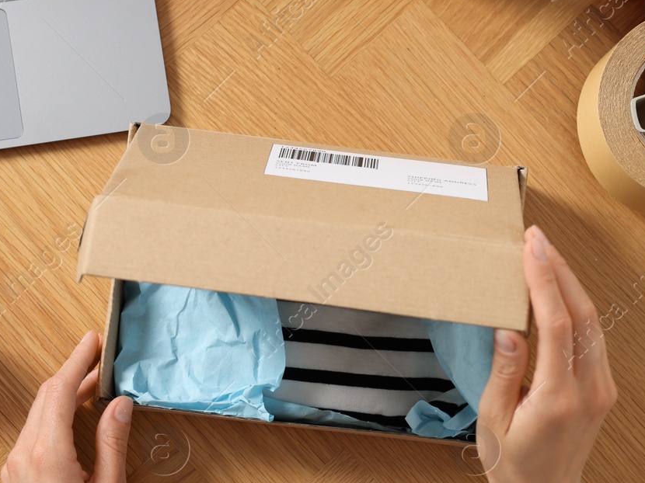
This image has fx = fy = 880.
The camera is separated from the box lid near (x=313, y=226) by 41.5 cm.
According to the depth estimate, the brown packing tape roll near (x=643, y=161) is 51.5 cm from the camera.
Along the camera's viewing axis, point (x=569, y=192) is 57.0 cm out.
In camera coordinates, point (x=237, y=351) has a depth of 51.6 cm.
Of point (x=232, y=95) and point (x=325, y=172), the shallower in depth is point (x=325, y=172).
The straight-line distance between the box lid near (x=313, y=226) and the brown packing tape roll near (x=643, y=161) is 22.2 cm.
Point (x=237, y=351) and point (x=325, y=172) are 12.4 cm apart.
